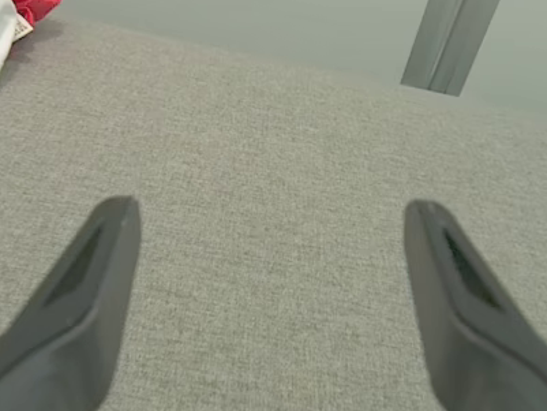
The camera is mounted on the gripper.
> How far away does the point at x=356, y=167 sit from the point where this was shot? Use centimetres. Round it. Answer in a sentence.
Looking through the camera, the point at x=356, y=167 is about 35 cm away.
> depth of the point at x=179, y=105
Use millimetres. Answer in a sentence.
The point at x=179, y=105 has a depth from the camera of 370 mm.
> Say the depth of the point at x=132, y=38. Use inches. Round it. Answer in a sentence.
The distance from the camera to the point at x=132, y=38 is 18 in.
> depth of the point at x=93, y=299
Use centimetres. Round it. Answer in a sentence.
The point at x=93, y=299 lies at roughly 8 cm from the camera.
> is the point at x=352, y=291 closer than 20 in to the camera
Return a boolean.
True
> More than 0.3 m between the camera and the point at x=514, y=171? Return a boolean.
True
